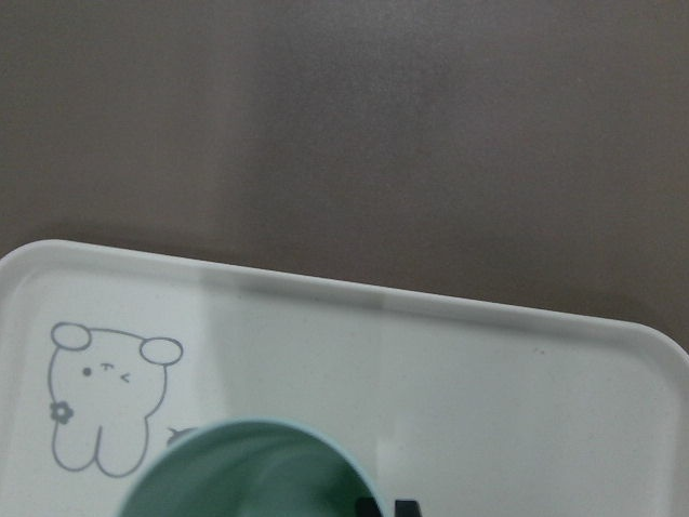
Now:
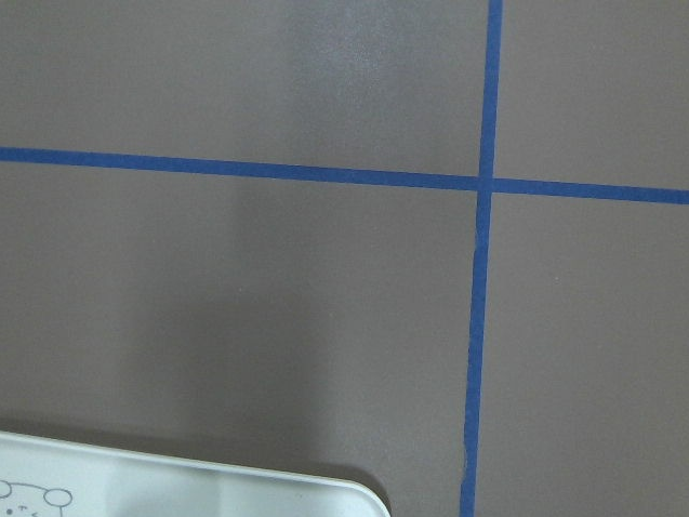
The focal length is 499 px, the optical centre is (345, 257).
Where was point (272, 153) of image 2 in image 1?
out of view
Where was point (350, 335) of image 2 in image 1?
[610, 109]
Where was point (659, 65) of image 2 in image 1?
out of view
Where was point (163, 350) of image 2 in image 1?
[322, 133]
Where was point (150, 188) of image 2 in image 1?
out of view
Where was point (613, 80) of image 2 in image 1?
out of view
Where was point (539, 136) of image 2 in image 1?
out of view
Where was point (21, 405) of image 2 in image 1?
[107, 214]
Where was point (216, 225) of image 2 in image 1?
out of view
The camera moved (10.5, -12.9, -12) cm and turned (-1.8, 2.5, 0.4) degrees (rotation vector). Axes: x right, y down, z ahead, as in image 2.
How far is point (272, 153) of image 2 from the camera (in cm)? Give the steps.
Match in image 1: out of view, so can't triangulate
Estimated depth ~ 35.0 cm
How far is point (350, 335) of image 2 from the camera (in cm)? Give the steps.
Match in image 1: (610, 109)
Lens distortion: small
With the camera's turn undone = (610, 109) rotated by (1.8, -2.5, -0.4) degrees = (584, 93)
Parallax in y = 93 - 335 = -242 px
Pixels from centre = 93 - 257 = -164 px
Depth = (focal length * move down - pixels from centre * move ahead) / parallax = (499 * (-12.9) - (-164) * (-12)) / (-242) = (-6437.1 - 1968) / (-242) = -8405.1 / (-242) = 34.7 cm
